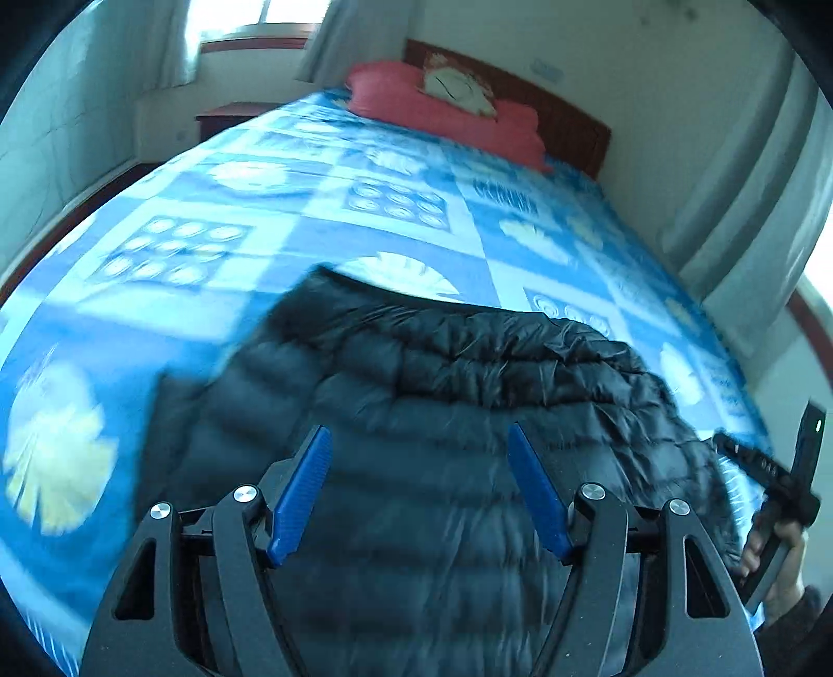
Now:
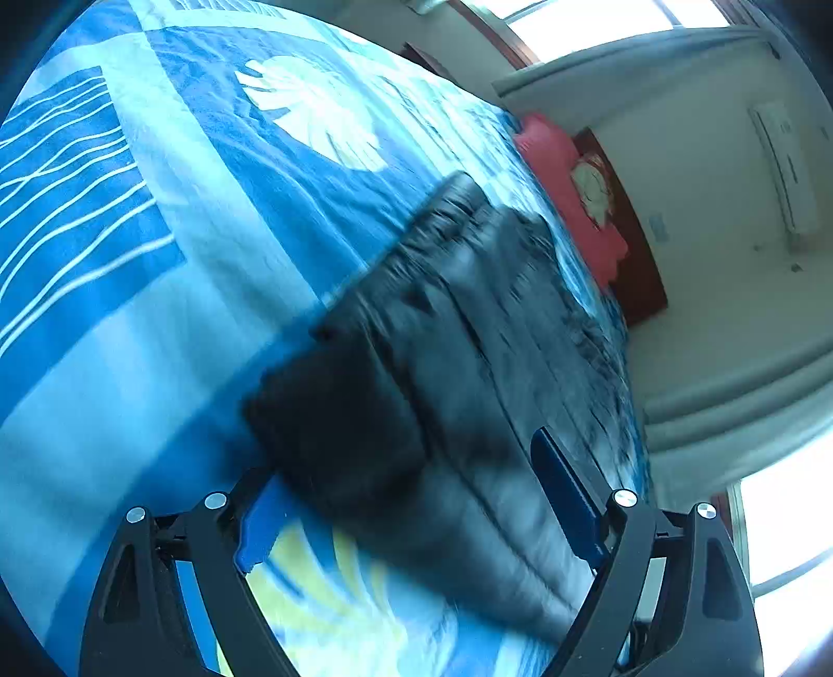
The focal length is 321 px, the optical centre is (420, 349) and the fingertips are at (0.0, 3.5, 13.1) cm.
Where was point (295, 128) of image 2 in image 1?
[28, 507]
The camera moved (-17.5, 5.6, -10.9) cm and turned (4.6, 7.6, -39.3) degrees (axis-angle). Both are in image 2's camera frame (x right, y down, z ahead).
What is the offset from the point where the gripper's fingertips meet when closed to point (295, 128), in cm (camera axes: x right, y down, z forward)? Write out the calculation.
Match in image 1: (28, 507)
Lens distortion: too large to triangulate
Estimated depth ≈ 15.4 cm
Right of the camera ≈ -7.8 cm
Down from the camera ≈ -13.8 cm
Offset = (right, down, depth) − fingertips = (-7.8, -13.8, 15.4) − (0.0, 3.5, 13.1) = (-7.8, -17.3, 2.3) cm
Between the fingers? no
